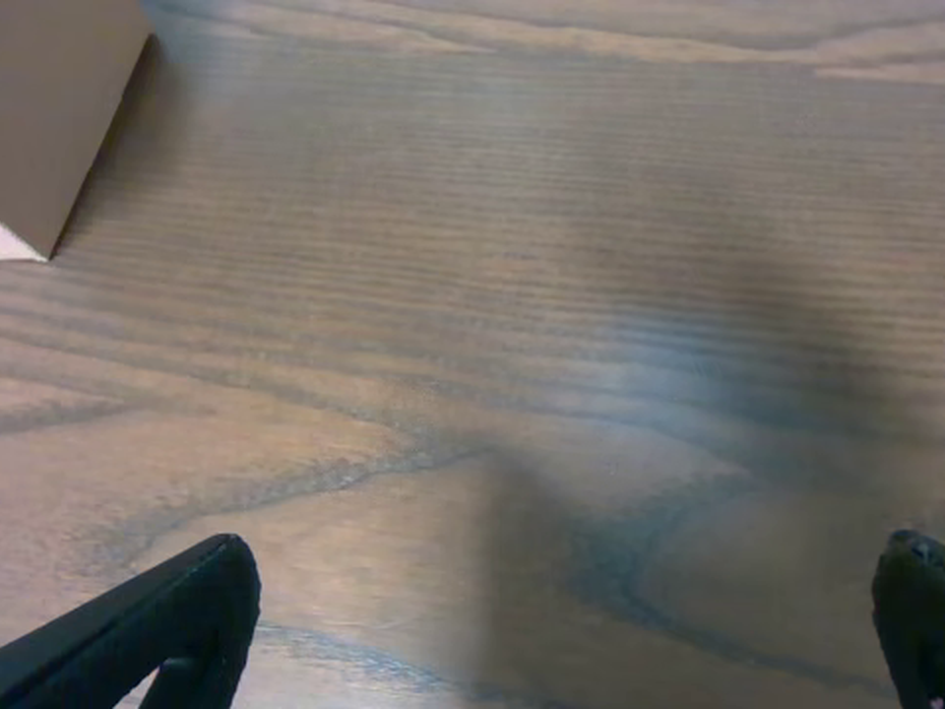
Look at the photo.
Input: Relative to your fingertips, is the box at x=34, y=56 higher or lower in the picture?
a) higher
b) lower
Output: a) higher
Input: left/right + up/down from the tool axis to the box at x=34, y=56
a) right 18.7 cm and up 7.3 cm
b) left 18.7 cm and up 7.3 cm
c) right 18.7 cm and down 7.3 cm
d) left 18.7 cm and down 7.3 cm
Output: b) left 18.7 cm and up 7.3 cm
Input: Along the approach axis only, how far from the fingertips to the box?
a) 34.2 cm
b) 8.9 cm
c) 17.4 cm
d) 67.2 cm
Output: c) 17.4 cm
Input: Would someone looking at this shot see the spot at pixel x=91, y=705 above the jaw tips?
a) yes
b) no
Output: b) no
